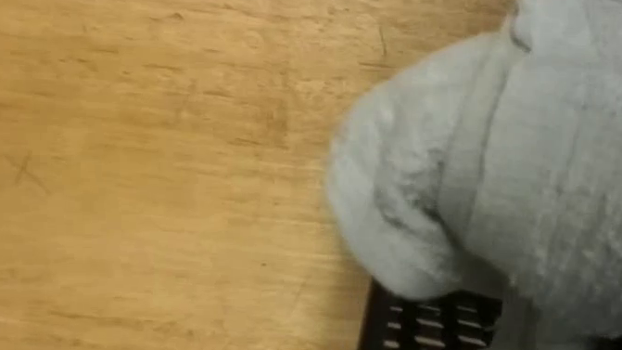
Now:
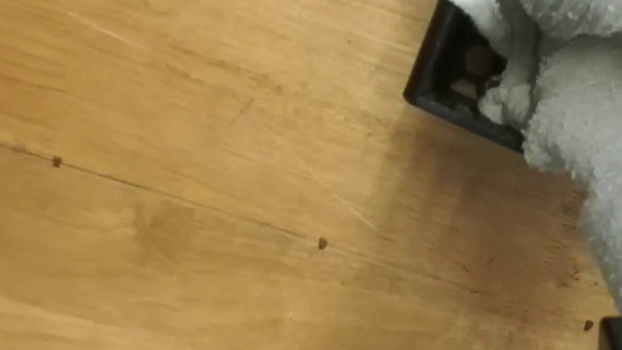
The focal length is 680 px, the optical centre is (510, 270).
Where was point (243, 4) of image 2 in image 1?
[128, 249]
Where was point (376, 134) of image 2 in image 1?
out of view
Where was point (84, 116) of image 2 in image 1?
out of view
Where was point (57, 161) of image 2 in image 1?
out of view
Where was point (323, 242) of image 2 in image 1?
out of view
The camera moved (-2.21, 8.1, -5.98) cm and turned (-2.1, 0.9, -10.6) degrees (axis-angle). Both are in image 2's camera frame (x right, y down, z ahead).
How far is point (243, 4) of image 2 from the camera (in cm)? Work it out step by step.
Same point in image 1: (128, 249)
Lens distortion: small
Without the rotation = (128, 249) rotated by (2.1, -0.9, 10.6) degrees = (125, 152)
Shift in y = 152 - 4 = 148 px
Pixels from centre = 152 - 270 = -118 px
Depth = (focal length * move down - pixels from centre * move ahead) / shift = (680 * 8.1 - (-118) * (-5.98)) / 148 = (5508 - 705.64) / 148 = 4802.36 / 148 = 32.4 cm
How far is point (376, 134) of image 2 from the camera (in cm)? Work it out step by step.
Same point in image 1: out of view, so can't triangulate
Depth by eye: about 34.7 cm
